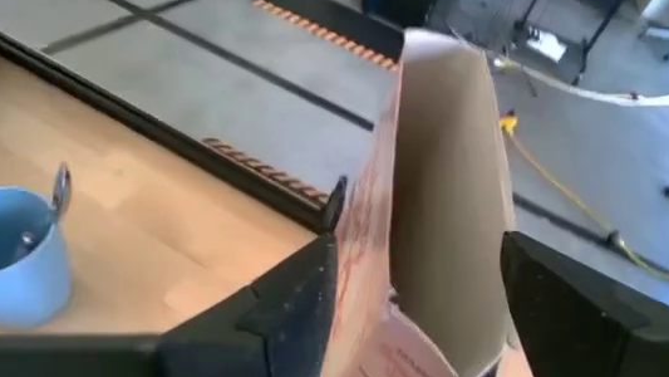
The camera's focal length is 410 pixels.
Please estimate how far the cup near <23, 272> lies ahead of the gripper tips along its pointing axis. 13.4 centimetres
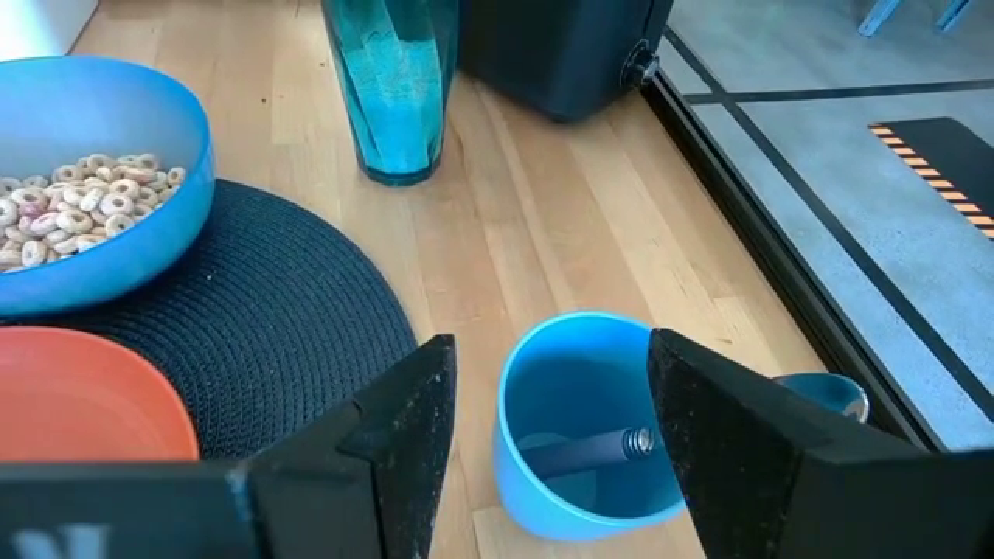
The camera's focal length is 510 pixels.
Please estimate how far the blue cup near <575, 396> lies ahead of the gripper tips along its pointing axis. 10.5 centimetres
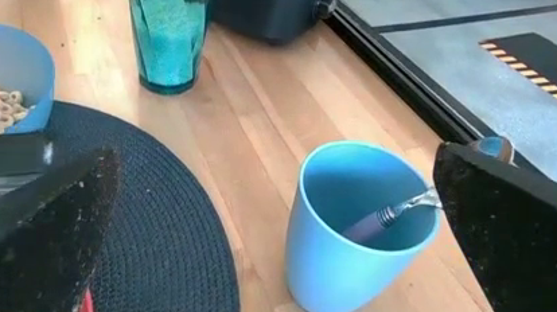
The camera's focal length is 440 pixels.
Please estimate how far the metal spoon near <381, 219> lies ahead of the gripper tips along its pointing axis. 11.5 centimetres
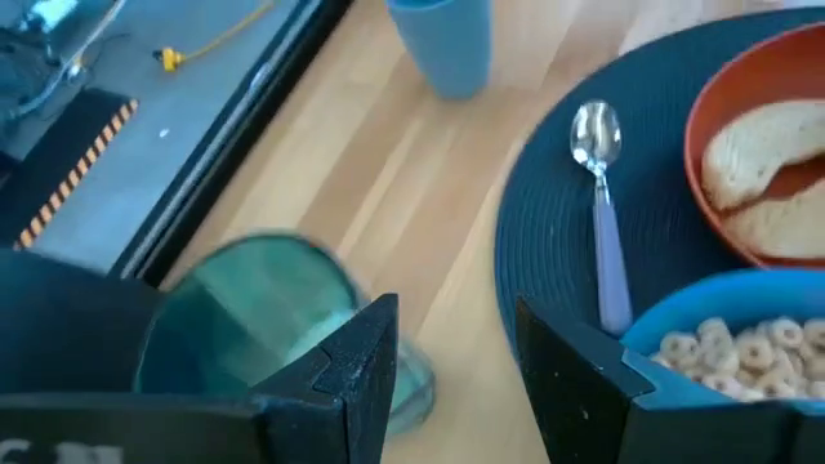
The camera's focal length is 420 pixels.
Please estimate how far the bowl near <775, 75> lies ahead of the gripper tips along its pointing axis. 19.8 centimetres
